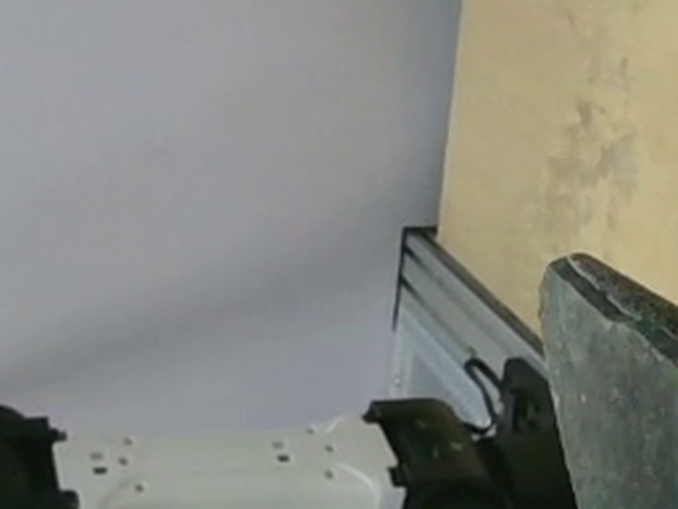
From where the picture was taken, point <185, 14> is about 838 mm away.
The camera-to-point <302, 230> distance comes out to 952 mm.
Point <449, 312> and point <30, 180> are 345 mm apart.
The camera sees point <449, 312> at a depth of 927 mm.
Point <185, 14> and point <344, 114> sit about 157 mm from each other.
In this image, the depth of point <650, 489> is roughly 115 mm.
